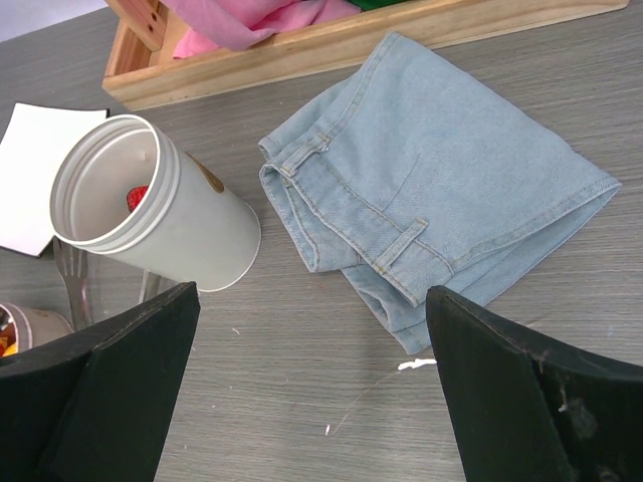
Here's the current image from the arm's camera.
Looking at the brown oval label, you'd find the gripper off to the right in this shot.
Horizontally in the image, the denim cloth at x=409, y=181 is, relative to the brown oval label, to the right.
